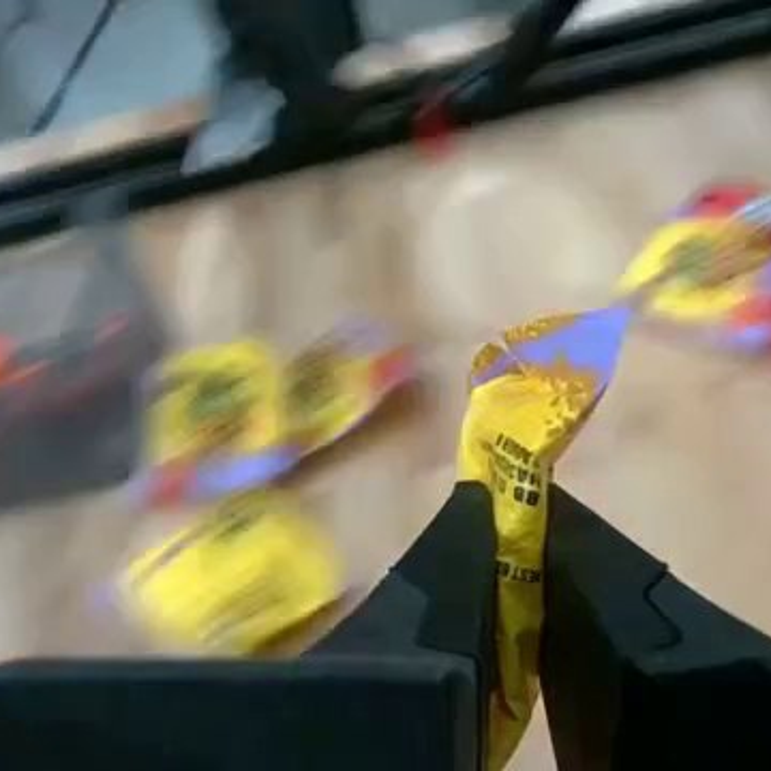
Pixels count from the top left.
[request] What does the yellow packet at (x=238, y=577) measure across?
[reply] around 73 millimeters
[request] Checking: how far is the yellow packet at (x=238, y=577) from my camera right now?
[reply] around 268 millimeters
